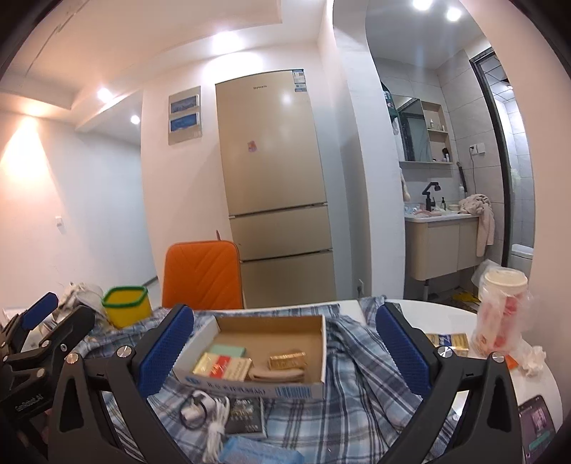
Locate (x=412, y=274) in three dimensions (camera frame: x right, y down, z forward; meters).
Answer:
(0.874, 0.230, 1.309)

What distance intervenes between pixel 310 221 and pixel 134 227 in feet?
9.88

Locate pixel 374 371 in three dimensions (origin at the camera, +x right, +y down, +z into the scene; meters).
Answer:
(0.123, 0.178, 0.243)

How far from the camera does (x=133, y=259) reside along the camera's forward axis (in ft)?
9.02

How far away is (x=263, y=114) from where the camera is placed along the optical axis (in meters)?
1.02

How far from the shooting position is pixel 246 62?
4.567 ft

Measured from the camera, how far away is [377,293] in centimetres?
126.1

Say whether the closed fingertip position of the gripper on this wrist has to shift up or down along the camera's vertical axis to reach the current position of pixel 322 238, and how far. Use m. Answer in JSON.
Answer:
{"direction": "up", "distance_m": 0.045}

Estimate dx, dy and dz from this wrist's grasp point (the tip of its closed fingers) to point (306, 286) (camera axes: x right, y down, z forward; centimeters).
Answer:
(11.8, 21.2, 103.9)

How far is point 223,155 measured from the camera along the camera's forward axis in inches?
41.85

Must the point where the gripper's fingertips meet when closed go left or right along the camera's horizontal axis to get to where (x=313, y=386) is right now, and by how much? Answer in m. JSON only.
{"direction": "right", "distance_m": 0.036}

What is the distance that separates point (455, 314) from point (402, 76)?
6.834ft

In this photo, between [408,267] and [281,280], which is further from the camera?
[408,267]

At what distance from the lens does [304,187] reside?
3.565 ft

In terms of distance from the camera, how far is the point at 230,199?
1102 millimetres

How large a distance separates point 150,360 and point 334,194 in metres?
1.64

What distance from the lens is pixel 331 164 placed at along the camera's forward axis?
5.109 feet

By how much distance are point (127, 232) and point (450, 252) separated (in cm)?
379.3

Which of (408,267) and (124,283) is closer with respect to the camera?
(408,267)

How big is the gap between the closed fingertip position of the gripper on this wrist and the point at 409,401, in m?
0.21

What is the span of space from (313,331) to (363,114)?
3.982 feet

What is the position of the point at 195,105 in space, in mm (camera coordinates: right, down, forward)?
(-744, -1128, 1460)

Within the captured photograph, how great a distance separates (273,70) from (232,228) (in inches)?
54.60

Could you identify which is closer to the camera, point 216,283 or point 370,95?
point 216,283

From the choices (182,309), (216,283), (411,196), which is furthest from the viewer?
(411,196)

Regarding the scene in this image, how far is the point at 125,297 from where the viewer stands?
1.621 ft

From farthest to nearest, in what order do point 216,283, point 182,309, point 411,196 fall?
point 411,196 > point 216,283 > point 182,309
